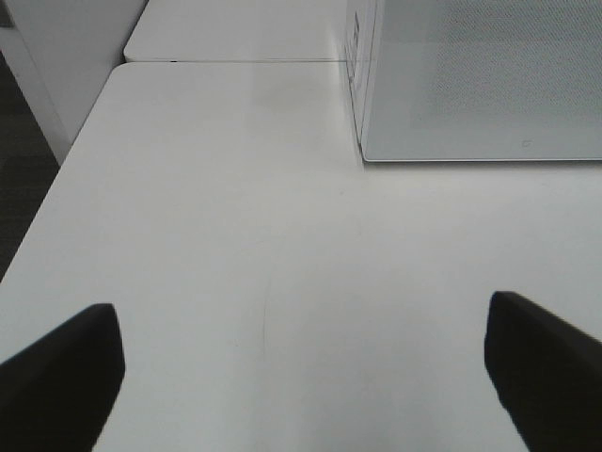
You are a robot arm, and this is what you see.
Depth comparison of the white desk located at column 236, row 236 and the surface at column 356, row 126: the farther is the surface at column 356, row 126.
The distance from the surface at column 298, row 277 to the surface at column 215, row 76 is 36.0 centimeters.
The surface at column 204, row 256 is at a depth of 44.6 centimeters.
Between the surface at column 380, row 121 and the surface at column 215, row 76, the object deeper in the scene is the surface at column 215, row 76.
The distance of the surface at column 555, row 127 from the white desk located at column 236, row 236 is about 34.7 centimeters.
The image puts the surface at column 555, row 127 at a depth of 48.5 centimeters.
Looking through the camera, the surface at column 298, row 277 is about 42.8 centimeters away.
